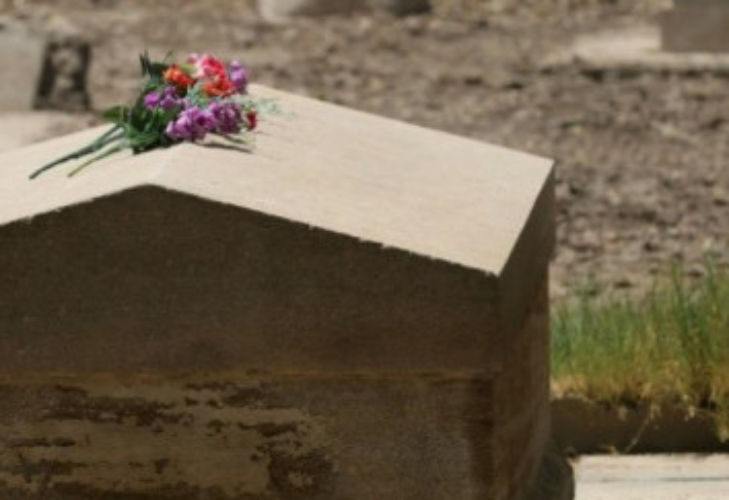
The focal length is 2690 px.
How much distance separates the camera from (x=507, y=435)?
15.7ft

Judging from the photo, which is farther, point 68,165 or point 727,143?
point 727,143

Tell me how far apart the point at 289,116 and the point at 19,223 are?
996 millimetres

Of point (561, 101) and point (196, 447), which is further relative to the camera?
point (561, 101)

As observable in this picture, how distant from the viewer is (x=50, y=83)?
39.2ft

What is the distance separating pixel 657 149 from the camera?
36.0 feet

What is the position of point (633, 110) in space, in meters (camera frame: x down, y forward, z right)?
(-0.62, 11.81, 1.18)

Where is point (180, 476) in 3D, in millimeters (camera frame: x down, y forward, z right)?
(391, 4640, -318)

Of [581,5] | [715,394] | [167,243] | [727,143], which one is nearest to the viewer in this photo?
[167,243]

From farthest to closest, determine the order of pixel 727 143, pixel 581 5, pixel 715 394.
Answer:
1. pixel 581 5
2. pixel 727 143
3. pixel 715 394

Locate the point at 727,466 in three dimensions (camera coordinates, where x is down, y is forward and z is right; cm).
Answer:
(50, 625, 84)

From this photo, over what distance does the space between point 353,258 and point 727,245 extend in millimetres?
4046

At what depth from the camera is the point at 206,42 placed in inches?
562

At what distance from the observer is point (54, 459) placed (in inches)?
182

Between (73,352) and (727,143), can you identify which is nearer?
(73,352)

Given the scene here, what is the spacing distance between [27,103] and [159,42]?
8.33 ft

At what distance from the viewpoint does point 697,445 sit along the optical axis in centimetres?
644

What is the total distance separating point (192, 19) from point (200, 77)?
10.1 m

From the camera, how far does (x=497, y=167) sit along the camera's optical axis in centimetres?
550

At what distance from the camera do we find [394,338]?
4.50 meters

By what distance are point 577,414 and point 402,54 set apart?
743cm

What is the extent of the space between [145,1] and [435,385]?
11.7 m

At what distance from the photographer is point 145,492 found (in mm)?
4651
